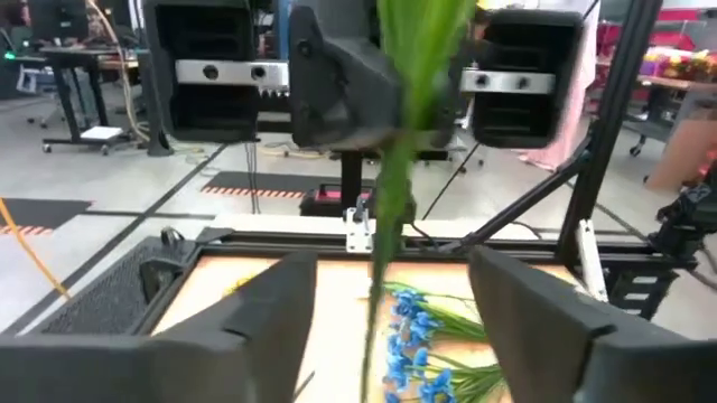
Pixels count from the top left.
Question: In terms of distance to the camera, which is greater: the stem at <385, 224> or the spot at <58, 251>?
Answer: The spot at <58, 251>

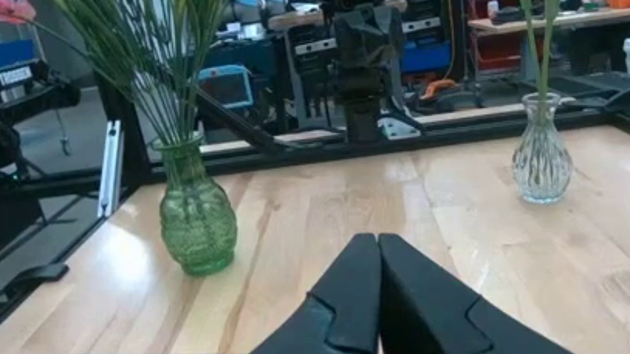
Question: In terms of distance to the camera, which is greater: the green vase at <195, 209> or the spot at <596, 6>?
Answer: The spot at <596, 6>

